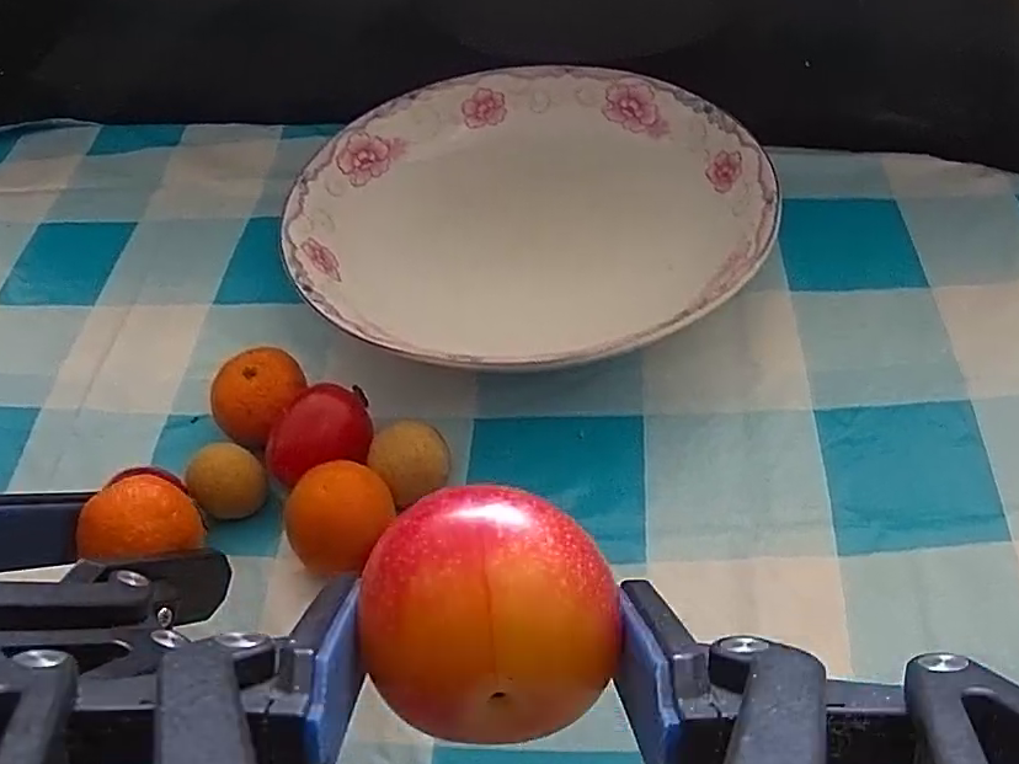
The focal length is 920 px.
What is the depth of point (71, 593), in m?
0.145
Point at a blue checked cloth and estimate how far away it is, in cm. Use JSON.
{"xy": [938, 433], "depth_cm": 27.1}
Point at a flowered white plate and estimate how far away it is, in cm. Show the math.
Position in the image: (548, 217)
Edge pixels: (283, 218), (777, 218)
Apparent size = 777 - 283 = 494 px
Physical size ~ 18.0 cm
Depth = focal length * physical size / apparent size = 920 * 18.0 / 494 = 33.5 cm
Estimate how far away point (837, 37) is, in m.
0.345
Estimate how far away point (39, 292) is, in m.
0.374
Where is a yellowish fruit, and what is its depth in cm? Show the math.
Position in the image: (227, 477)
Edge pixels: (198, 451), (258, 511)
Apparent size = sqrt((258 - 198)**2 + (511 - 451)**2) = 85 px
Physical size ~ 2.7 cm
Depth = focal length * physical size / apparent size = 920 * 2.7 / 85 = 29.2 cm
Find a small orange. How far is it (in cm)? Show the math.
Position in the image: (342, 506)
Edge pixels: (304, 562), (367, 467)
Apparent size = sqrt((367 - 304)**2 + (562 - 467)**2) = 114 px
Physical size ~ 3.4 cm
Depth = focal length * physical size / apparent size = 920 * 3.4 / 114 = 27.4 cm
